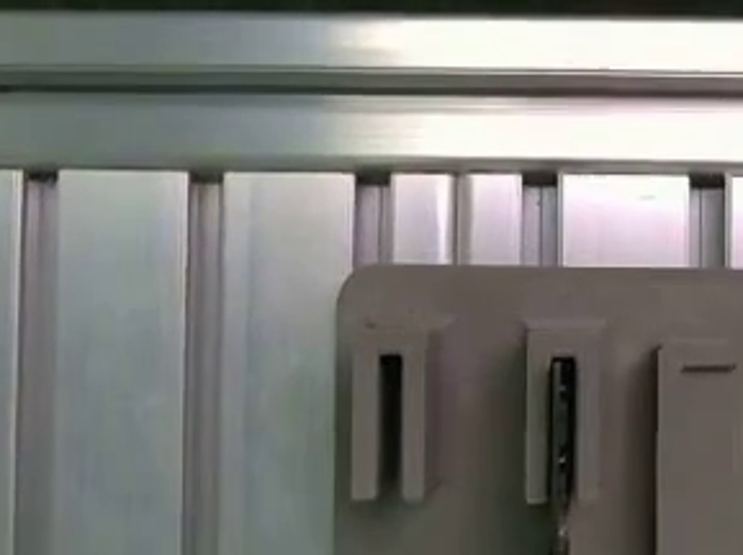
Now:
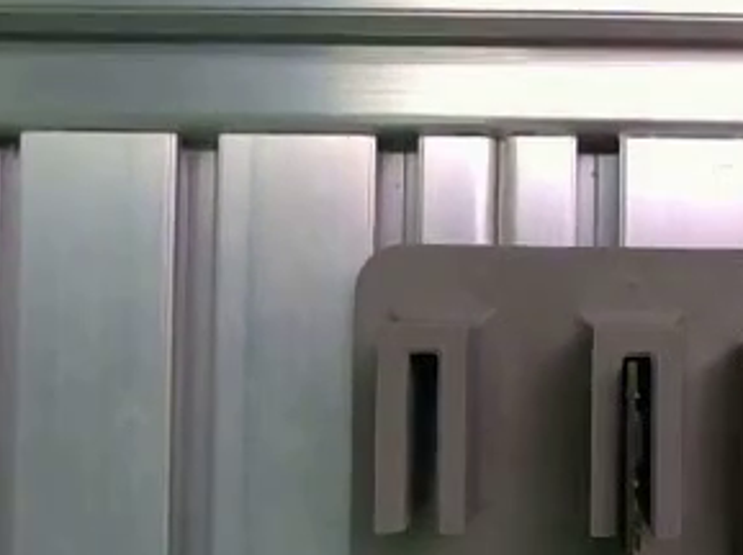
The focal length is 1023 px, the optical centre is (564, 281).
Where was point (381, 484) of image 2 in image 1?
[356, 460]
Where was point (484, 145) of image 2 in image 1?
[445, 180]
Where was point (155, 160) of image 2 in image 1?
[170, 193]
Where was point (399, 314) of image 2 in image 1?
[374, 322]
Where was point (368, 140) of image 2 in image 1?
[349, 176]
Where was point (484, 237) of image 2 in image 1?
[445, 258]
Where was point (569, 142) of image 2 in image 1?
[516, 178]
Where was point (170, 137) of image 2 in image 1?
[183, 174]
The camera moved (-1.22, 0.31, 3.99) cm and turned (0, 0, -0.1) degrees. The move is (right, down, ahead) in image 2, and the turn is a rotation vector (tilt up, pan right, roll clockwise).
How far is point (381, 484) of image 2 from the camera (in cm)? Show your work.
Match in image 1: (356, 460)
Lens distortion: small
With the camera's turn undone = (356, 460) rotated by (0, 0, 0.1) degrees = (356, 460)
Disparity in x = 356 - 381 = -25 px
Pixels from centre = 356 - 564 = -208 px
Depth = (focal length * move right - pixels from centre * move ahead) / disparity = (1023 * (-1.22) - (-208) * 3.99) / (-25) = (-1248.06 - (-829.92)) / (-25) = -418.14 / (-25) = 16.7 cm
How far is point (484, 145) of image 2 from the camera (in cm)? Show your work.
Match in image 1: (445, 180)
Lens distortion: small
With the camera's turn undone = (445, 180) rotated by (0, 0, 0.1) degrees = (445, 180)
Disparity in x = 445 - 484 = -39 px
Pixels from centre = 445 - 564 = -119 px
Depth = (focal length * move right - pixels from centre * move ahead) / disparity = (1023 * (-1.22) - (-119) * 3.99) / (-39) = (-1248.06 - (-474.81)) / (-39) = -773.25 / (-39) = 19.8 cm
